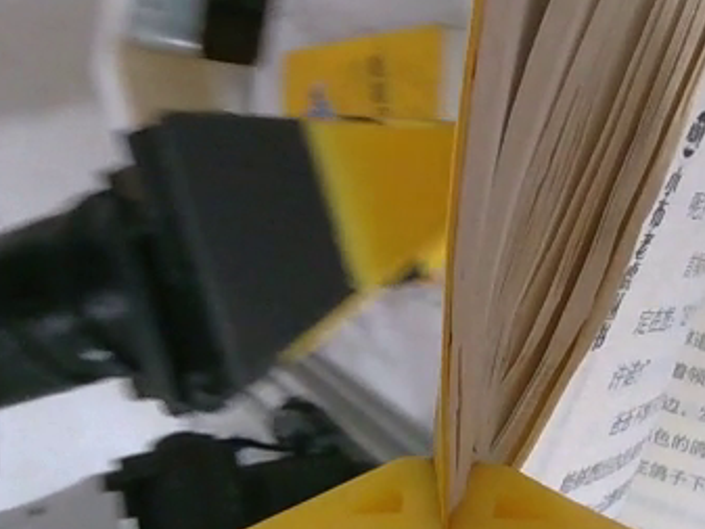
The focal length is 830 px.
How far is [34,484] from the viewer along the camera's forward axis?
80.2 centimetres

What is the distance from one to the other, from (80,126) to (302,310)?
0.628m

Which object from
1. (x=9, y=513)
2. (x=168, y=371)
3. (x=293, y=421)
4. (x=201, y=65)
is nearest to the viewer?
(x=168, y=371)

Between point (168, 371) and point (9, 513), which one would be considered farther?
point (9, 513)

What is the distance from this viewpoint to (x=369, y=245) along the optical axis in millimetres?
159

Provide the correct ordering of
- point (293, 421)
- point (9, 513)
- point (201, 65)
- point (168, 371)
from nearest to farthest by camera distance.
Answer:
point (168, 371) < point (201, 65) < point (9, 513) < point (293, 421)

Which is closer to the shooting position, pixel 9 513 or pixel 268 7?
pixel 268 7

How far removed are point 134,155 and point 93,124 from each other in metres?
0.599

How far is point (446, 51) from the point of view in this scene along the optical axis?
43.6 cm

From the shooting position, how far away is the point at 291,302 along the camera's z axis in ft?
0.542

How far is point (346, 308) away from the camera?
0.164m

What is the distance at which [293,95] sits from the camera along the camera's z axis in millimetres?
607

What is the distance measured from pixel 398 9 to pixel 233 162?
368mm

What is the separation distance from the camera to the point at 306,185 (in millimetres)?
160

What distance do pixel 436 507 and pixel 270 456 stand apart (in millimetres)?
491

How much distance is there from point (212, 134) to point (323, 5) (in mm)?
459

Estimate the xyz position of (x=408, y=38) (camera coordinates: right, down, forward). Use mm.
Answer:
(33, -130, 464)

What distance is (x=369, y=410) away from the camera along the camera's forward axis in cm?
53.6

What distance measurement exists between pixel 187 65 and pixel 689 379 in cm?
17.3

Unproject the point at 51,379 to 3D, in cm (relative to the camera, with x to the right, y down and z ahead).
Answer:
(-8.6, 3.2, 25.1)

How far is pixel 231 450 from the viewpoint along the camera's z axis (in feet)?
1.715

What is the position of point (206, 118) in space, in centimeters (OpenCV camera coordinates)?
(-2.9, -2.9, 16.5)
